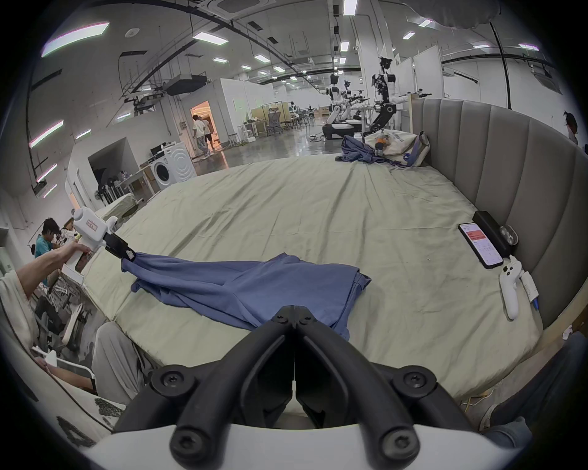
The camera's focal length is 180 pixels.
> Do you have the shirt in sight? True or false?
True.
